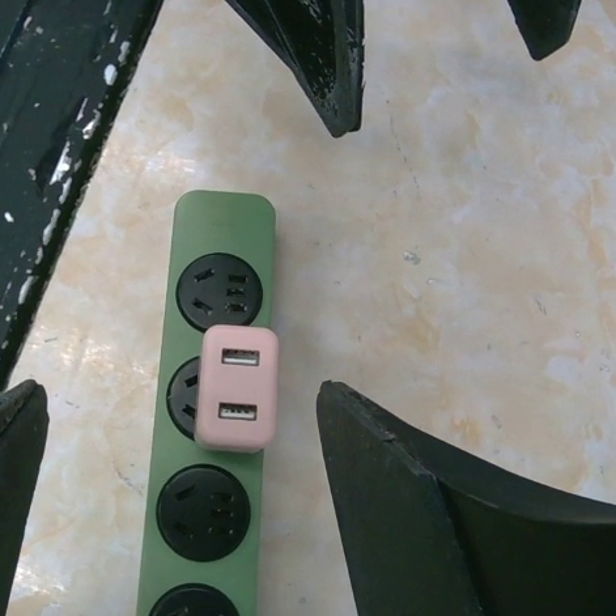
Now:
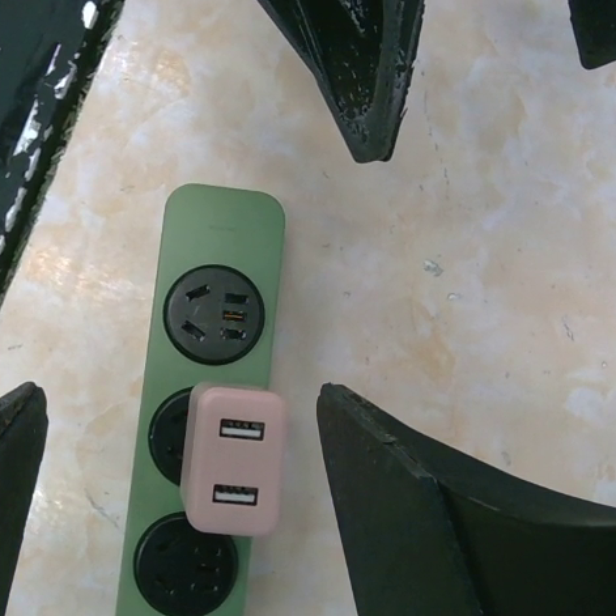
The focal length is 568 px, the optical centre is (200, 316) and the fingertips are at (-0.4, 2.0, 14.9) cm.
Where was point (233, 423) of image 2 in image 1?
[233, 353]
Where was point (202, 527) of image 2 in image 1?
[211, 440]
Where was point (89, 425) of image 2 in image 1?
[115, 405]
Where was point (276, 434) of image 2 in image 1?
[269, 360]
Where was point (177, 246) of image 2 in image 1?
[184, 239]
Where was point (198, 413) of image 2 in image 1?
[205, 348]
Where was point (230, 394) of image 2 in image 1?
[230, 329]
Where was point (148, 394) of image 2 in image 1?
[165, 366]
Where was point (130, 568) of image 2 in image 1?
[152, 520]
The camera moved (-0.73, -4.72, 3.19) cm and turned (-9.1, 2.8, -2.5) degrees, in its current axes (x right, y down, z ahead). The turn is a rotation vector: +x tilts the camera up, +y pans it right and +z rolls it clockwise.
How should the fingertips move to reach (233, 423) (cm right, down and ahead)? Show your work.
Match in image 1: (233, 353)
Lens distortion: small
Without the rotation = (233, 353) rotated by (9.1, -2.8, 2.5) degrees = (206, 263)
Parallax in y = 263 − 423 = -160 px
Pixels from centre = 263 − 316 = -53 px
Depth = (focal length × move down − pixels from centre × move ahead) ÷ parallax = (568 × (-4.72) − (-53) × 3.19) ÷ (-160) = (-2680.96 − (-169.07)) ÷ (-160) = -2511.89 ÷ (-160) = 15.7 cm
Right of the camera = (x − centre x) × depth ÷ focal length = (233 − 200) × 15.7 ÷ 568 = 0.9 cm
Down from the camera = (y − centre y) × depth ÷ focal length = (423 − 316) × 15.7 ÷ 568 = 3.0 cm
From the fingertips = (right, down, depth) − fingertips = (0.9, 3.0, 15.7) − (-0.4, 2.0, 14.9) = (1.3, 1.0, 0.8) cm
Would the fingertips close on that exact spot? maybe
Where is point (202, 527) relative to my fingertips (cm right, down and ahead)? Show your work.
Match in image 1: (211, 440)
Lens distortion: small
Without the rotation = (211, 440) rotated by (9.1, -2.8, 2.5) degrees = (180, 348)
Parallax in y = 348 − 527 = -179 px
Pixels from centre = 348 − 316 = 32 px
Depth = (focal length × move down − pixels from centre × move ahead) ÷ parallax = (568 × (-4.72) − 32 × 3.19) ÷ (-179) = (-2680.96 − 102.08) ÷ (-179) = -2783.04 ÷ (-179) = 15.5 cm
Right of the camera = (x − centre x) × depth ÷ focal length = (202 − 200) × 15.5 ÷ 568 = 0.1 cm
Down from the camera = (y − centre y) × depth ÷ focal length = (527 − 316) × 15.5 ÷ 568 = 5.8 cm
From the fingertips = (right, down, depth) − fingertips = (0.1, 5.8, 15.5) − (-0.4, 2.0, 14.9) = (0.5, 3.8, 0.6) cm
Would the fingertips close on that exact spot? no
